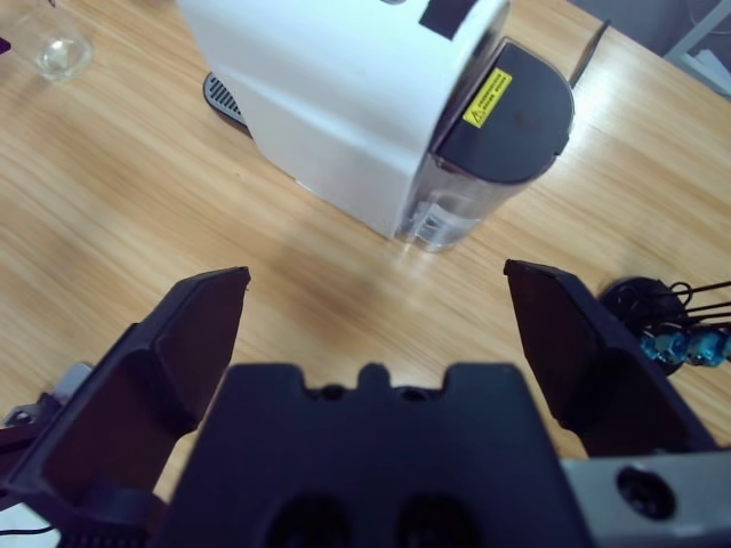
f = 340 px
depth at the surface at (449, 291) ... 14.3 inches
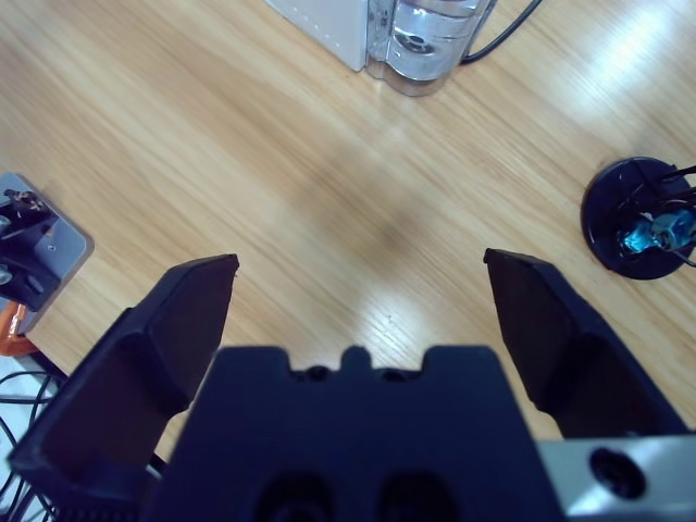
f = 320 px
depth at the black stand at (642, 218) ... 10.2 inches
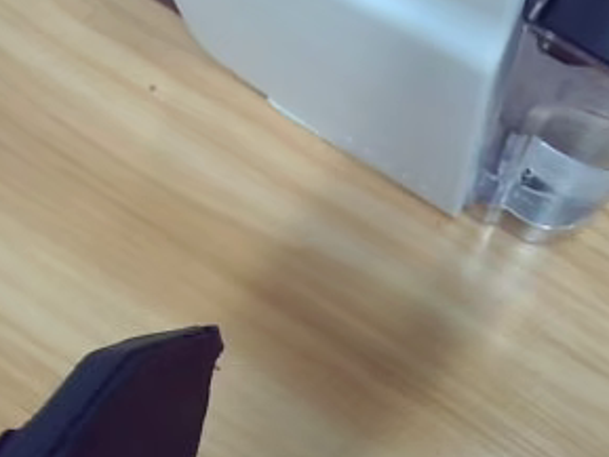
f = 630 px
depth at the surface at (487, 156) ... 11.2 inches
